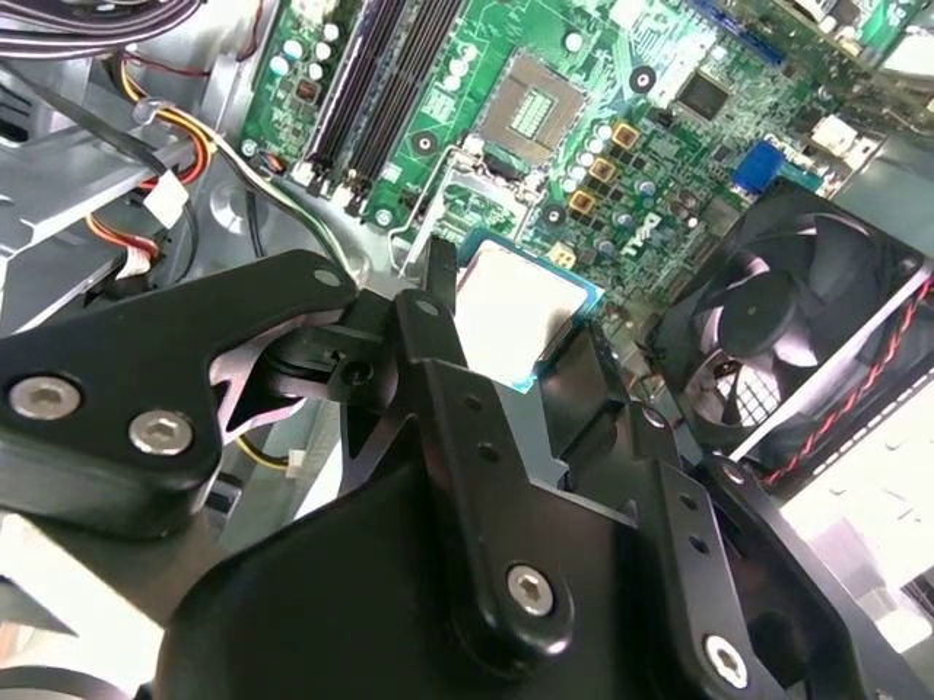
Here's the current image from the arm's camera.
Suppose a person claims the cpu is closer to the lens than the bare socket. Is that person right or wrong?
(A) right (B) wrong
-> A
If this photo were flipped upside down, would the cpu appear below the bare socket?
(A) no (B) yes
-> A
